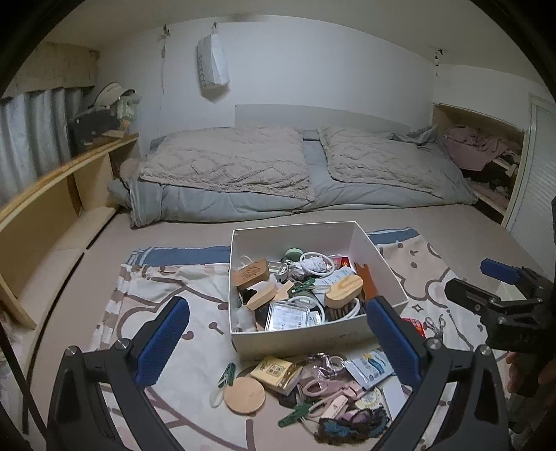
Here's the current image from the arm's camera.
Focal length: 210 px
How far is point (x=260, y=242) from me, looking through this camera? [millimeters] The depth is 508 millimeters.
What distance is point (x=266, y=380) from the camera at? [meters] The camera is 0.279 meters from point (x=266, y=380).
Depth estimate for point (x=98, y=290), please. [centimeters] I'd estimate 41.2 centimeters.
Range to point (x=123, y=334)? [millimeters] 319 millimeters from the camera.
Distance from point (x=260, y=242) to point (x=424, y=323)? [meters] Estimated: 0.441 meters.
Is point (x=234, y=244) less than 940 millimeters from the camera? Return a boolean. true
